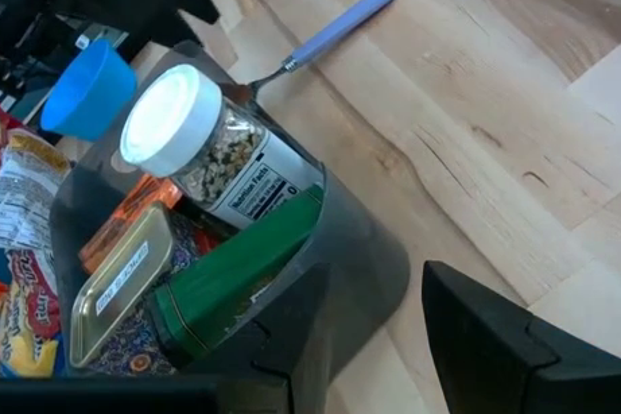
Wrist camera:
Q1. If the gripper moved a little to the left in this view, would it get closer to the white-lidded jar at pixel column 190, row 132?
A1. Yes

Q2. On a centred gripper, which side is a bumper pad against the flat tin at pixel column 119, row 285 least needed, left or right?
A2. Right

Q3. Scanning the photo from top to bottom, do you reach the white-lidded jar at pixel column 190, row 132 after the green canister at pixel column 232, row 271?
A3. No

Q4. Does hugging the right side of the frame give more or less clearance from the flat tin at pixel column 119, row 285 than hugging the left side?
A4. More

